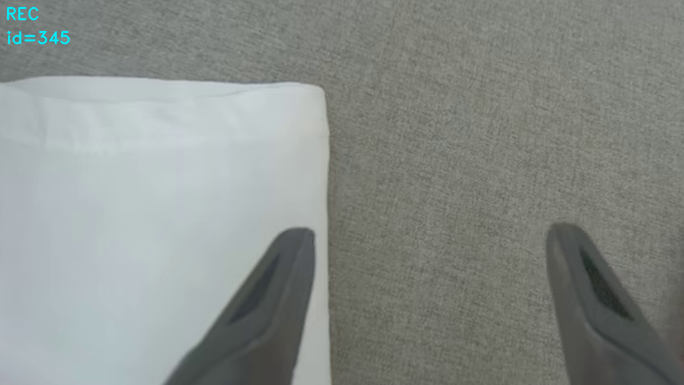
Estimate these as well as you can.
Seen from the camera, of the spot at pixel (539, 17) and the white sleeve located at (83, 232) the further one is the spot at pixel (539, 17).
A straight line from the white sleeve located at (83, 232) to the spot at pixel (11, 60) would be 5.8 centimeters long.
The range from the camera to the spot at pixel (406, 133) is 19.5 centimeters.
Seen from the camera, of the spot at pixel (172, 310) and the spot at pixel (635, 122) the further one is the spot at pixel (635, 122).
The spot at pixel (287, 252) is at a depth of 10.3 centimeters.
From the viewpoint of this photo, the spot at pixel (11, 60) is 19.1 centimeters away.
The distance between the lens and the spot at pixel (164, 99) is 19.0 centimeters.
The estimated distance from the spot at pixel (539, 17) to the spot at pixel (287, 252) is 16.2 centimeters.
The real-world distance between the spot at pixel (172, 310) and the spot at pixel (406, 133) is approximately 8.9 centimeters.
